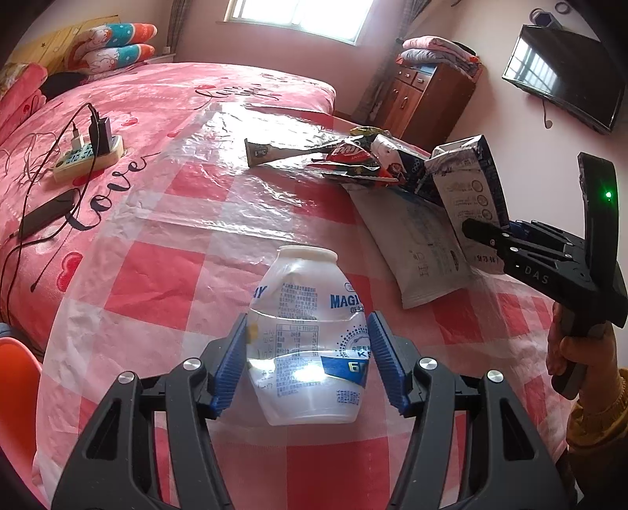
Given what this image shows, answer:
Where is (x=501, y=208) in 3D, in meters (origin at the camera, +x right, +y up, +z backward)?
(0.165, 0.041, -0.156)

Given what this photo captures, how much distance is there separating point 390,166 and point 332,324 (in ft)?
0.506

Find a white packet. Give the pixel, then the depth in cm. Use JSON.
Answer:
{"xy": [424, 251], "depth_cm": 17.9}

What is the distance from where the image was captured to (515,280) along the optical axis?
241mm

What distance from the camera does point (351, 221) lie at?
0.209m

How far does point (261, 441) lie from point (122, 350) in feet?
0.285

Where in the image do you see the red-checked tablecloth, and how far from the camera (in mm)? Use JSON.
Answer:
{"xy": [165, 290], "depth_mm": 124}

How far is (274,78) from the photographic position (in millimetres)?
1016

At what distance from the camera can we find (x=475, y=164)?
5.83 inches

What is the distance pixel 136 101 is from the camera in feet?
1.713

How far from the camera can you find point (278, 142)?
0.274 metres

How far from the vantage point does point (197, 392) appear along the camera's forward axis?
0.210 ft

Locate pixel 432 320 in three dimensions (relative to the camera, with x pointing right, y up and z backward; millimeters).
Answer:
(93, -49, -163)

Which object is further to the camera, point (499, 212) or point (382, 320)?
point (499, 212)

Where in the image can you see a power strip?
(86, 153)

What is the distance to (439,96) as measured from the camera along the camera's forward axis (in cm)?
110.0

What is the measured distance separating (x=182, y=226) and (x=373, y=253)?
150 millimetres

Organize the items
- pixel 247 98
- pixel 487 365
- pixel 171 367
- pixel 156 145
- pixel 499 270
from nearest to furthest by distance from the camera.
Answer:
pixel 171 367, pixel 487 365, pixel 499 270, pixel 156 145, pixel 247 98

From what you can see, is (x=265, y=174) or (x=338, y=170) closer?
(x=338, y=170)

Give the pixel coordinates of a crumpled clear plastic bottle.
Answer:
[302, 283]

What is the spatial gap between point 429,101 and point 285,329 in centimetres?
163.4
